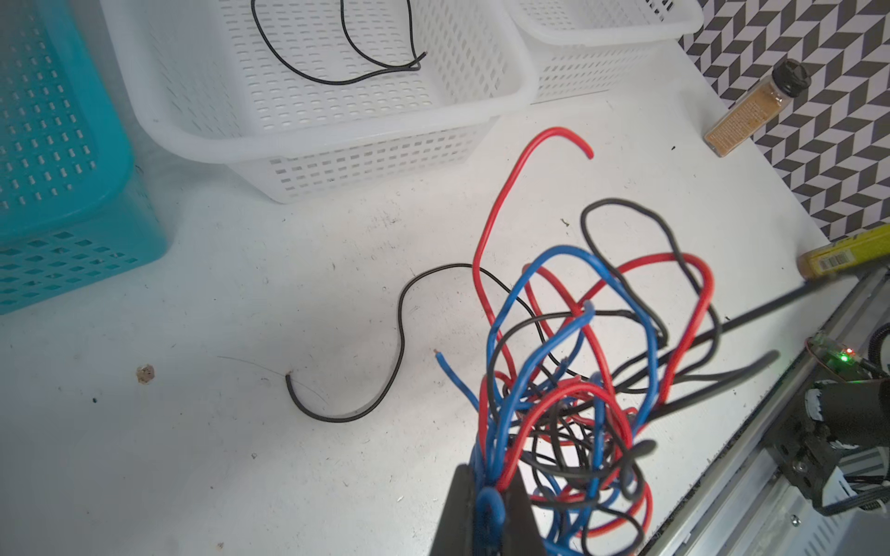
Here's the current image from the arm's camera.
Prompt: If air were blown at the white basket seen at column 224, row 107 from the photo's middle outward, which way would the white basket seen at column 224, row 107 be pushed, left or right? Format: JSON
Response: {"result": "left"}

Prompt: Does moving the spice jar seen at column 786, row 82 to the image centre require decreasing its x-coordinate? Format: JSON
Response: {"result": "yes"}

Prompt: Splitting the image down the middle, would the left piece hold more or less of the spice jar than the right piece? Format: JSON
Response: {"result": "less"}

